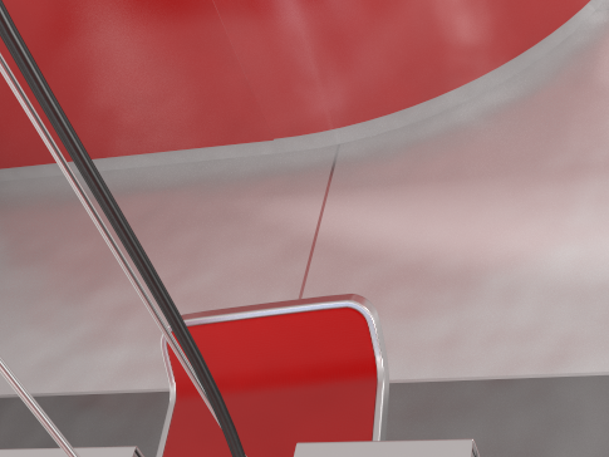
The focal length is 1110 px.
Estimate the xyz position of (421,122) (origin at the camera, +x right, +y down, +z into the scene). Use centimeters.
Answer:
(37, -34, 354)

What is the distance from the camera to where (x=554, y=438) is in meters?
2.58

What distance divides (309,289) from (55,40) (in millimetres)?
1102

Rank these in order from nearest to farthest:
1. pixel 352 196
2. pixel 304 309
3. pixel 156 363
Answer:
pixel 304 309
pixel 156 363
pixel 352 196

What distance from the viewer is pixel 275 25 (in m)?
3.23

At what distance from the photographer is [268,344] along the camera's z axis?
6.45ft

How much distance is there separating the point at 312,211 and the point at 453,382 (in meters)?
0.83

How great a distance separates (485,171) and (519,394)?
0.82 meters

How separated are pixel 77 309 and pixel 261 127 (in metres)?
0.79

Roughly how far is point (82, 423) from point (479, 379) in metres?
1.09

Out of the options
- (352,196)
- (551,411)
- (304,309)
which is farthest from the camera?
(352,196)

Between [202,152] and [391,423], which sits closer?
[391,423]

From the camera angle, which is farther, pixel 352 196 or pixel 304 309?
pixel 352 196

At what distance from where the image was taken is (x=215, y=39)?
10.8 feet

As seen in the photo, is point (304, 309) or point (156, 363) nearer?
point (304, 309)

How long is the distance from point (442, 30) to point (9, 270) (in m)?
1.58

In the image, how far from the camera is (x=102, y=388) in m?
3.15

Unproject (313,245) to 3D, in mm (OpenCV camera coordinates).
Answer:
(27, 50, 3295)

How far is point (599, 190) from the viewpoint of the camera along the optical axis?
309cm

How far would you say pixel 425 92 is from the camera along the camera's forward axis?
3.43 metres

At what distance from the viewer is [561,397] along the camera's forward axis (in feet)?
8.71

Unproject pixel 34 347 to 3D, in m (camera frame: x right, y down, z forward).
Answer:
(-0.79, 0.35, 3.36)

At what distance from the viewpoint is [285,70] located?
3347 mm
